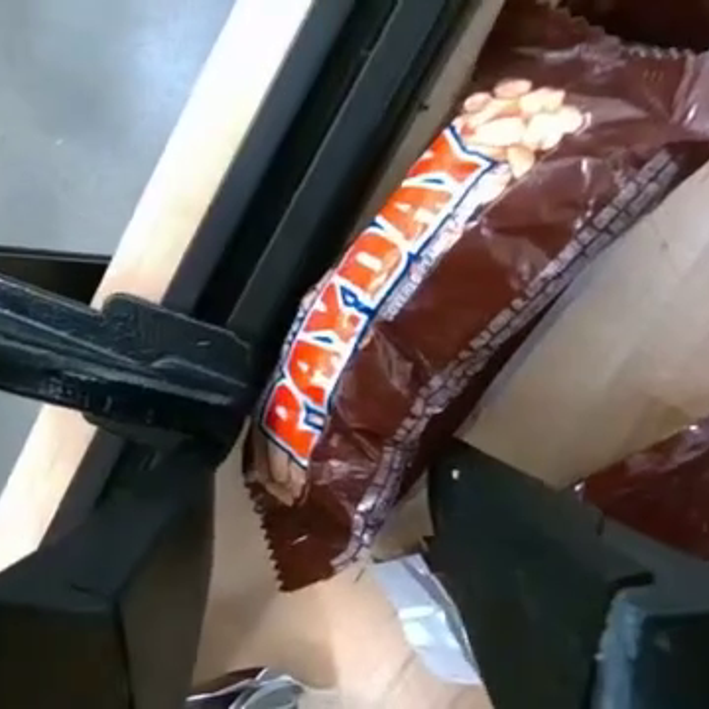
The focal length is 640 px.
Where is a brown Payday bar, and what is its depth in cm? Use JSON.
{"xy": [457, 296], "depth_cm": 8.9}
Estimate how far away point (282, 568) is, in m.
0.108
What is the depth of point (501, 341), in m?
0.090
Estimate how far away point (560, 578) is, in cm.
6.7
